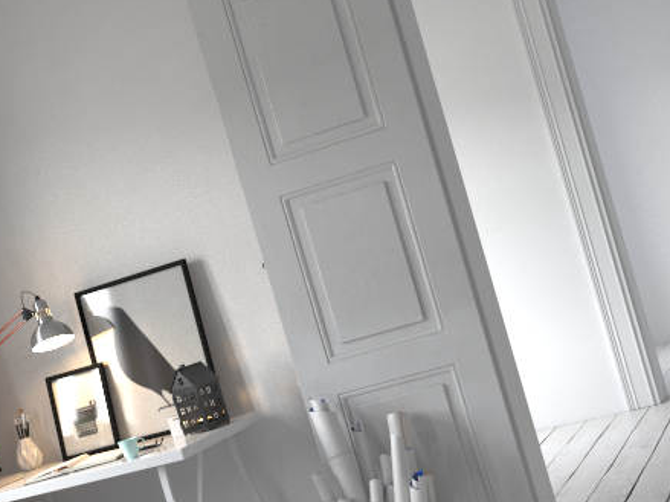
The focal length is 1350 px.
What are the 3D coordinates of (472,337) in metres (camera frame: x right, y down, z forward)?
(0.46, 0.30, 4.62)

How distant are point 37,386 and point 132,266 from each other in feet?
2.17

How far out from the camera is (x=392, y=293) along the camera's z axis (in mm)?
4658

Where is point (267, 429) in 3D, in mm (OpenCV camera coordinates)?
(-248, 659, 4962)

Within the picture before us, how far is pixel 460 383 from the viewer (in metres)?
4.63

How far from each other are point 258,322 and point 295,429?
413 mm

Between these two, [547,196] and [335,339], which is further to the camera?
[547,196]

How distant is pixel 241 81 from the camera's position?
473 centimetres

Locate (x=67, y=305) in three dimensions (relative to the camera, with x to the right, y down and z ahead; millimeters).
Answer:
(-1039, 212, 5202)

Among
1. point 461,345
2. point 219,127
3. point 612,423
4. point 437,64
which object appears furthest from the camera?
point 437,64

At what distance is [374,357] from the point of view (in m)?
4.68

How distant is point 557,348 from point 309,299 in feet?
10.7

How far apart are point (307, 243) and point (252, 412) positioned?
2.23ft

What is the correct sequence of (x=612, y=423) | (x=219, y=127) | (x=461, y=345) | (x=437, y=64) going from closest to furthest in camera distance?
(x=461, y=345) → (x=219, y=127) → (x=612, y=423) → (x=437, y=64)

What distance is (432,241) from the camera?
182 inches

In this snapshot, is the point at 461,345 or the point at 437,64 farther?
the point at 437,64

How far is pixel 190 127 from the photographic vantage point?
496 centimetres

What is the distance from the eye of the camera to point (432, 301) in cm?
464

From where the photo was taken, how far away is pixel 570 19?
33.6ft

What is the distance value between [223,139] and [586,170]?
3.13 meters

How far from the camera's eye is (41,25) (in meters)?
5.13

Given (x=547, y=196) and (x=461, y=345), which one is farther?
(x=547, y=196)

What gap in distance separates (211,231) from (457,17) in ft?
10.5
